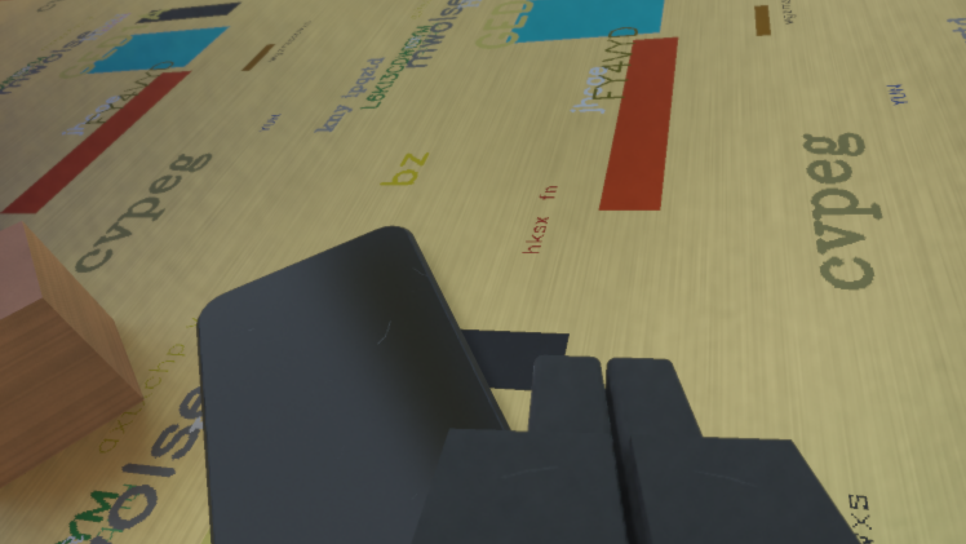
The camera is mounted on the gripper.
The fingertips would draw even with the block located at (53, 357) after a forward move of 2 inches.
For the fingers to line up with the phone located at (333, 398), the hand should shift 3 inches to the left.
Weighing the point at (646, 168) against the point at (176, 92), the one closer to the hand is the point at (646, 168).
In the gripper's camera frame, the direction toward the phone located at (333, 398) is down.
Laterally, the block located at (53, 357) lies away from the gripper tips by 6 inches to the left.
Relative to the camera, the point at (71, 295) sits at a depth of 8 inches.
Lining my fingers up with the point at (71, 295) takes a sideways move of 6 inches to the left.
